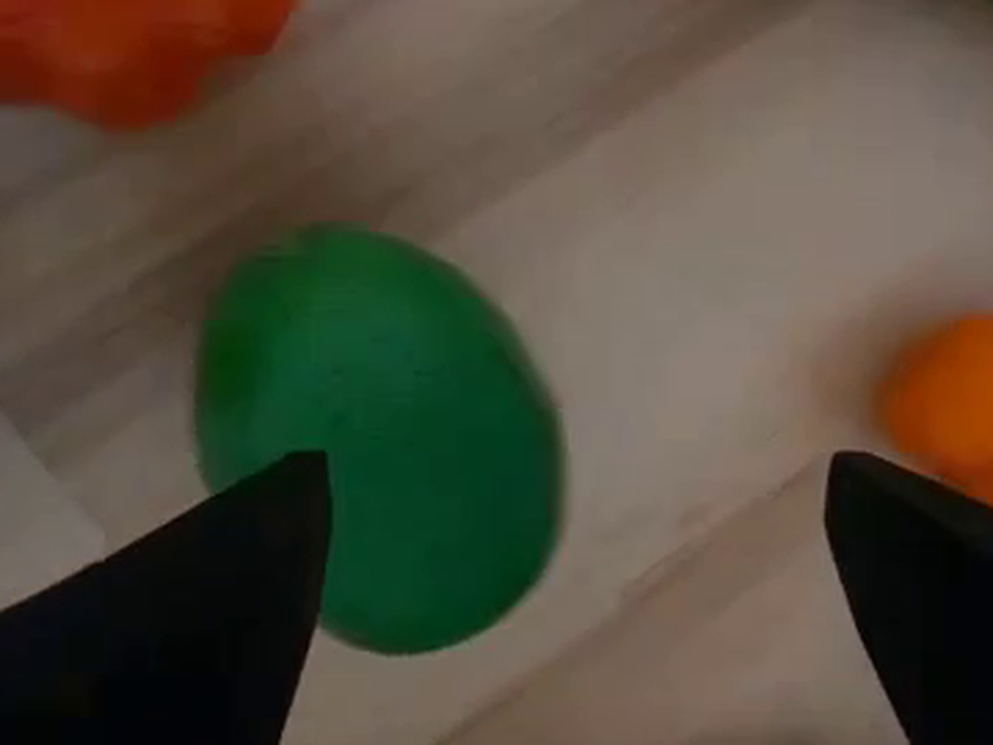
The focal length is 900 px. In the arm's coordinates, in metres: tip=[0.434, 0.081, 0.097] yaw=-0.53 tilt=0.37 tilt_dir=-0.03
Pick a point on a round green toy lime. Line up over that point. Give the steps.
Round green toy lime: at (365, 368)
Where the gripper would land: (476, 403)
Offset right in the image: about -0.019 m
Offset up in the image: about 0.007 m
Image right, in the arm's axes = (cos(yaw), sin(yaw)) = (cos(-0.53), sin(-0.53)) = (0.863, -0.506)
Image up, in the arm's axes = (-sin(yaw), cos(yaw)) = (0.506, 0.863)
Move = offset right * image right + offset up * image up = -0.019 * (0.863, -0.506) + 0.007 * (0.506, 0.863) = (-0.013, 0.016) m
Target = tip + move = (0.434, 0.081) + (-0.013, 0.016) = (0.421, 0.097) m
Length of the move = sqrt((-0.013)^2 + 0.016^2) = 0.021 m
Lined up already (within 0.02 m)? 0.021 >= 0.02, so no
